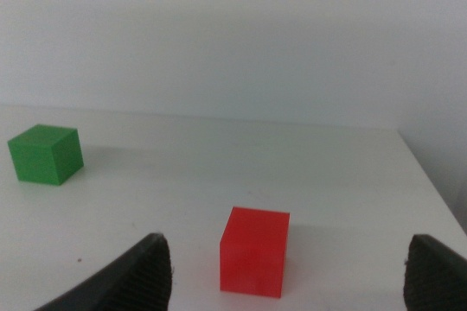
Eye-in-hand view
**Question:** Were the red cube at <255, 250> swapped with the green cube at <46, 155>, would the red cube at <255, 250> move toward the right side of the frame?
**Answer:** No.

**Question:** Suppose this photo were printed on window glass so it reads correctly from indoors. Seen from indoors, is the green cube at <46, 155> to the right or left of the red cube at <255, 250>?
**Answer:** Left.

